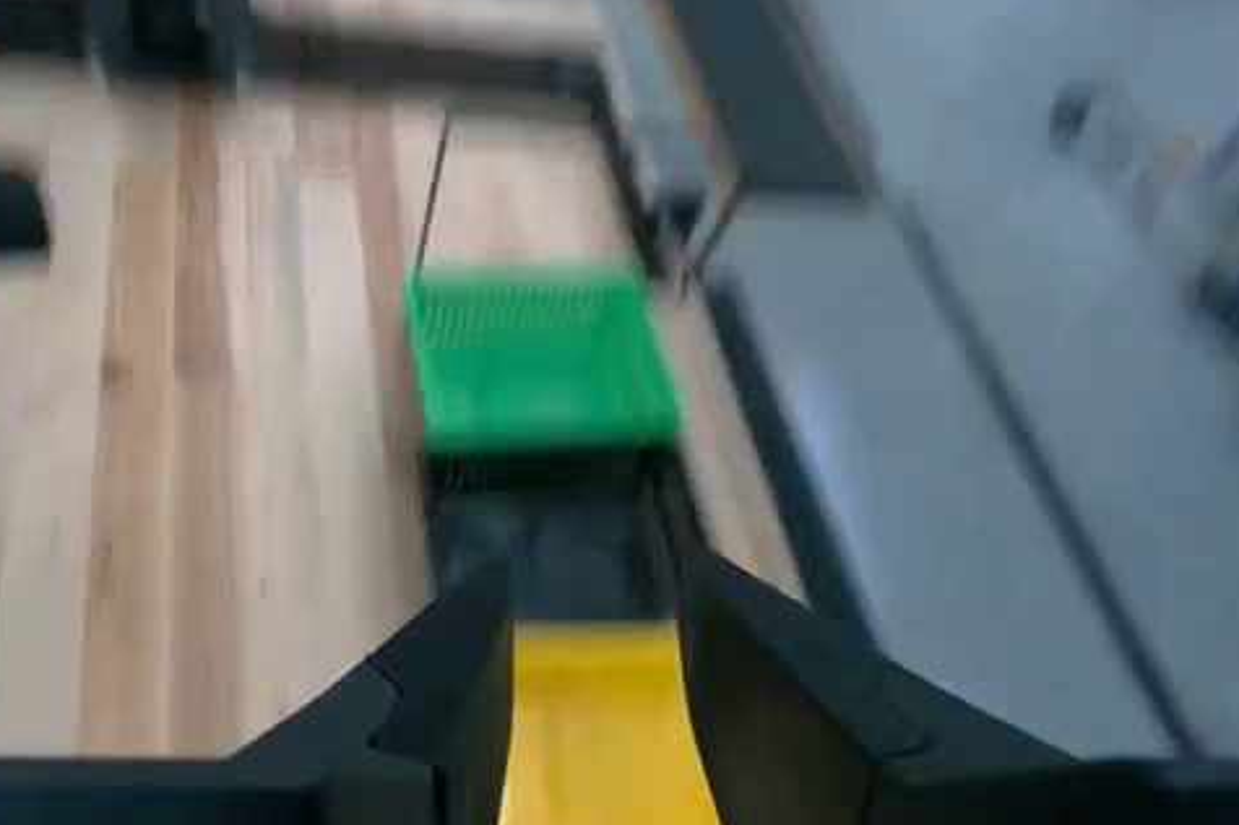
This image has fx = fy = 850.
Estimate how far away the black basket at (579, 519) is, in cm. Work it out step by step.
Actual span ~ 16.6 cm
Edge pixels: (431, 542), (702, 532)
Apparent span = sqrt((702 - 431)**2 + (542 - 532)**2) = 271 px
Distance = focal length * actual span / apparent span = 850 * 16.6 / 271 = 52.1 cm
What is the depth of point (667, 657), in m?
0.433
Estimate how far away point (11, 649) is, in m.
0.447
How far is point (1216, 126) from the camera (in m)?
2.894
